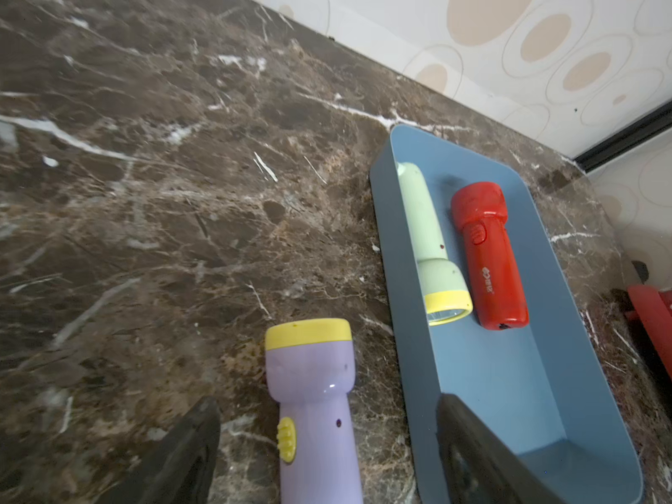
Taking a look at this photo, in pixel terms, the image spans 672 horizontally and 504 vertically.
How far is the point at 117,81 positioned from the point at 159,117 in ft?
0.11

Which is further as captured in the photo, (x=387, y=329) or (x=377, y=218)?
(x=377, y=218)

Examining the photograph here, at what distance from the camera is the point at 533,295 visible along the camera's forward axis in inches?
10.83

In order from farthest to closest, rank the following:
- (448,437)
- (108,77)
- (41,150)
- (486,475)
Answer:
(108,77) → (41,150) → (448,437) → (486,475)

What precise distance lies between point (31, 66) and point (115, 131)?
55 mm

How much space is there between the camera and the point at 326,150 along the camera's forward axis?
0.810 ft

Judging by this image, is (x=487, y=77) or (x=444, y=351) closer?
(x=444, y=351)

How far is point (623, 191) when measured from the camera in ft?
1.88

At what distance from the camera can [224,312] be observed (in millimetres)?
158

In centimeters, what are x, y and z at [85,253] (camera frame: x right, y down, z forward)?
(-12.6, 0.1, 13.7)

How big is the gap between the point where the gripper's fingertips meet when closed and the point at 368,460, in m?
0.10

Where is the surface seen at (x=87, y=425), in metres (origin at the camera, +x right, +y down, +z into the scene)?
(-0.105, 0.068, 0.116)

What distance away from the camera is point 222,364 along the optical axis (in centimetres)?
14.8

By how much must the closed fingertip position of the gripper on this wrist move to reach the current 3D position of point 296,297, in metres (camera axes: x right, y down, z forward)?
(-0.023, -0.023, 0.087)

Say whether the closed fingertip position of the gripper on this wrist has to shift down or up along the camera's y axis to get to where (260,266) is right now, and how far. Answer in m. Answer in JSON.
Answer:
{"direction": "up", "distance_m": 0.042}

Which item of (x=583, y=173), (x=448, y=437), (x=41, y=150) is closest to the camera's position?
(x=448, y=437)

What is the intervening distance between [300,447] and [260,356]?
0.169 feet

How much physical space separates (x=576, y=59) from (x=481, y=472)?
575 mm

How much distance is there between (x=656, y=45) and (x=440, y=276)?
1.793 ft

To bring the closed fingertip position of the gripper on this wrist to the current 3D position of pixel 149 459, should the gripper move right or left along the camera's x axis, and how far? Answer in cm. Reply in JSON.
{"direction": "left", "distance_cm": 4.1}

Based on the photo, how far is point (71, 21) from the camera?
179 millimetres

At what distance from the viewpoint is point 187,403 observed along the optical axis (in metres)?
0.14

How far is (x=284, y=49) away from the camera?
0.27 meters

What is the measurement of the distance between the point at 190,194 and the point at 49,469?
0.13 m

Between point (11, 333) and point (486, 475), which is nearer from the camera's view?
point (486, 475)

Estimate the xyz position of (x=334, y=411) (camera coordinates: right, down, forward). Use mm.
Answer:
(-1, 68, 128)

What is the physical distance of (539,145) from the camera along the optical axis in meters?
0.51
